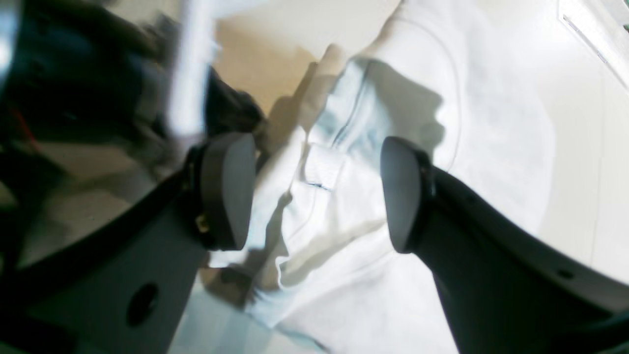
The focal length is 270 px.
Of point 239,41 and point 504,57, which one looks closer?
point 239,41

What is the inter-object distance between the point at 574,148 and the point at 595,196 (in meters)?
0.071

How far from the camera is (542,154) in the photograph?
33.7 cm

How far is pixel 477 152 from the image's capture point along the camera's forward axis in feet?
0.975

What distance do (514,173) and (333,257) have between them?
0.828 ft

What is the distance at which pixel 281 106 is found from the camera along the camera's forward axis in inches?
9.12

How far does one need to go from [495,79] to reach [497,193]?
0.455ft

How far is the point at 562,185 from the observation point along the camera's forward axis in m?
0.340

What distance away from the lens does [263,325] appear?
19.8cm

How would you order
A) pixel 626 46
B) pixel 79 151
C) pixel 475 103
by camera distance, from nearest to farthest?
pixel 79 151
pixel 475 103
pixel 626 46

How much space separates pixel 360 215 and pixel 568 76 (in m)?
0.411

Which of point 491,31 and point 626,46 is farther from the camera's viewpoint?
point 626,46

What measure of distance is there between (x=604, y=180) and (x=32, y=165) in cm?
61.8

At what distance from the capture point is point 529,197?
31.5 centimetres

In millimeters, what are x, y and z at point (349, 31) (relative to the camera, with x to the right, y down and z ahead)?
(34, -147, 271)

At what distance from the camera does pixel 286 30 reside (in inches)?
9.68

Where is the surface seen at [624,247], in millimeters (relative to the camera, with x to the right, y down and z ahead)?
(429, 97, 365)

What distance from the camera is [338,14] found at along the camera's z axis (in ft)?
0.885

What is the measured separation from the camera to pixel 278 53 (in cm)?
23.9

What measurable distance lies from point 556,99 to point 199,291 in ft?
1.596

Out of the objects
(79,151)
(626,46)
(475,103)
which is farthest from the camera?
(626,46)

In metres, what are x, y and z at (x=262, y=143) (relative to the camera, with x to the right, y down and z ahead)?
(-0.043, -0.028, 0.220)

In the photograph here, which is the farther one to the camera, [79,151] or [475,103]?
[475,103]
